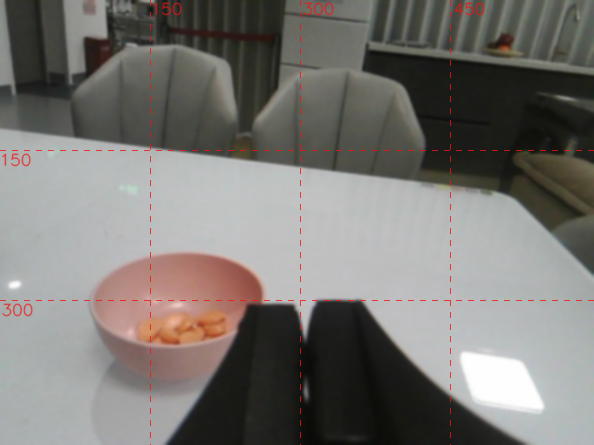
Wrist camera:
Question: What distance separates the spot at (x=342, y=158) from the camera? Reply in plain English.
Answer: I'd estimate 1.330 meters.

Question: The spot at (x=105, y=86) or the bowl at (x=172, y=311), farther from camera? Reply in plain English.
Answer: The spot at (x=105, y=86) is farther.

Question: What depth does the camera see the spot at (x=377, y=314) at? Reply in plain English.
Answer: Close to 0.470 meters.

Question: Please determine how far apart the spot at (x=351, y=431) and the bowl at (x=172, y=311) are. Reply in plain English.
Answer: Looks like 0.365 meters.

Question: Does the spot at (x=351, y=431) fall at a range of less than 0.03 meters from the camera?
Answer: No.

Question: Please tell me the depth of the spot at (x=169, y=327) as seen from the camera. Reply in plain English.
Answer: I'd say 0.391 meters.

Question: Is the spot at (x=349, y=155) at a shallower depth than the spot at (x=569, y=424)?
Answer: No.

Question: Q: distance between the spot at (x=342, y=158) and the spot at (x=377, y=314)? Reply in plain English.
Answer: 0.901 meters or so.

